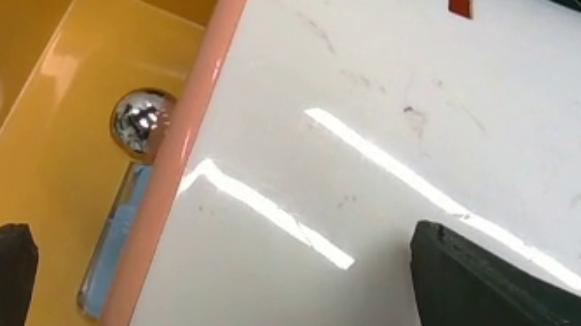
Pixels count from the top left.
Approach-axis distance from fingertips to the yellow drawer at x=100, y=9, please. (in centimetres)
18.5 cm
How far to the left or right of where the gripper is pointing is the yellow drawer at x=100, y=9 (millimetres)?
61 mm to the left
